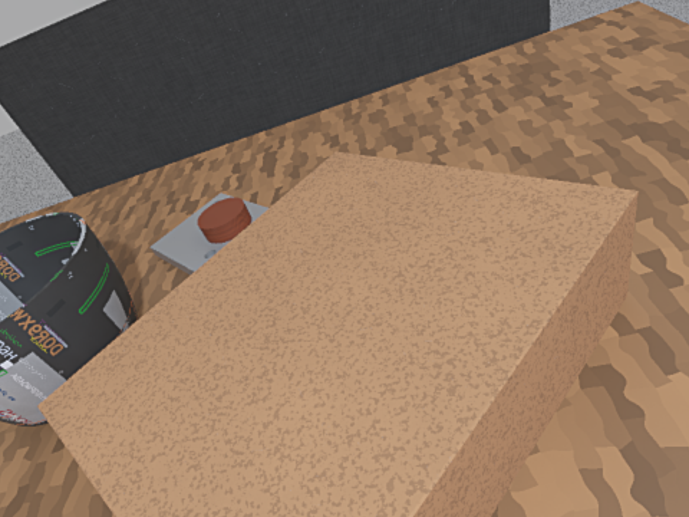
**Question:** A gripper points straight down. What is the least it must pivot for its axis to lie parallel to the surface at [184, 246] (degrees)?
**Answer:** 90 degrees

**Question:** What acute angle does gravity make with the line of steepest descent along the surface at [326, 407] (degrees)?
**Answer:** 90 degrees

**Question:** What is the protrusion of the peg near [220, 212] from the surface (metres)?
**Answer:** 0.016 m

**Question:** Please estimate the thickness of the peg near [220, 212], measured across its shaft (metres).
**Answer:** 0.045 m

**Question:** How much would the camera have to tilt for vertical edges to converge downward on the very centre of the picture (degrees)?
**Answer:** 53 degrees

